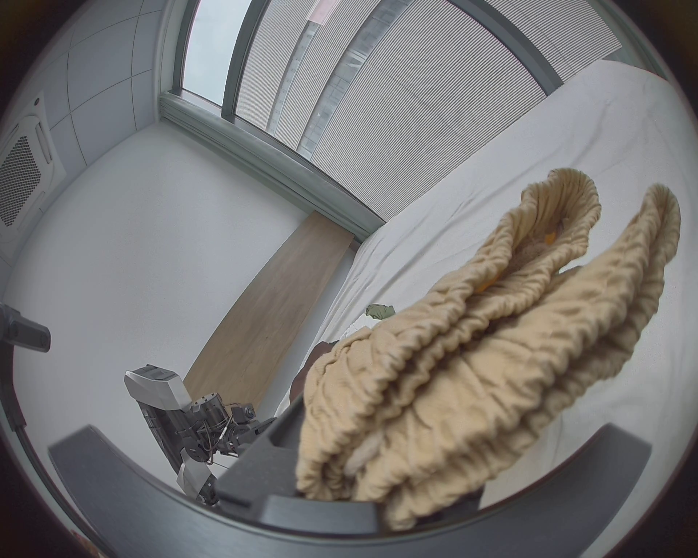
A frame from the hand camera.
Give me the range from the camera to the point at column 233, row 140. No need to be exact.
1.07 meters
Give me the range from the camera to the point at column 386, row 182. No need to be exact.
1.15 meters
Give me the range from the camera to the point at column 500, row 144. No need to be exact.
0.52 meters
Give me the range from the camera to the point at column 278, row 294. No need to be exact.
1.07 meters
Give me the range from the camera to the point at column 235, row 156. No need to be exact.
1.19 meters
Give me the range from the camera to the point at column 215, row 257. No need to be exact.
1.01 meters
